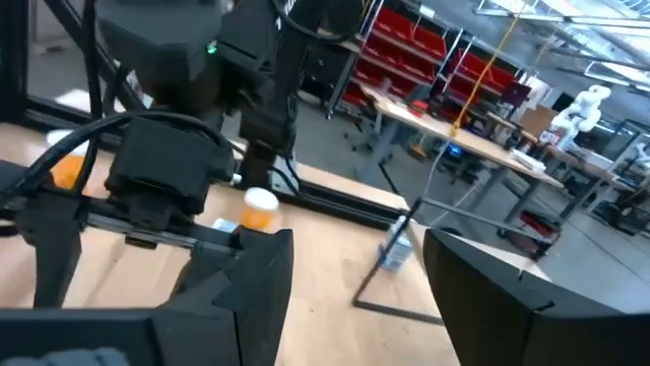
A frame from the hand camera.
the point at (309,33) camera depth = 0.444 metres.
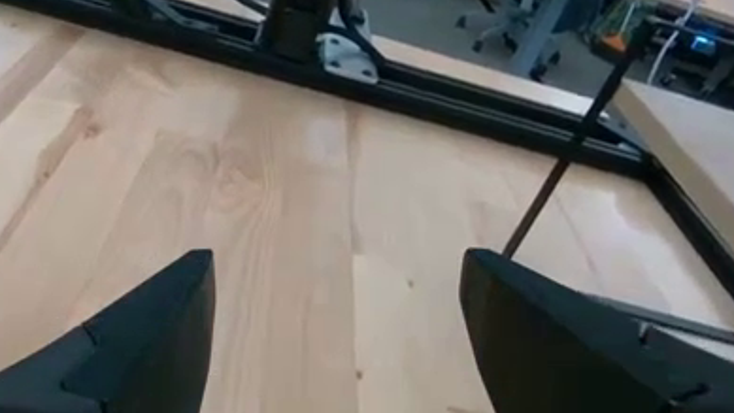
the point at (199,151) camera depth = 0.412 metres.
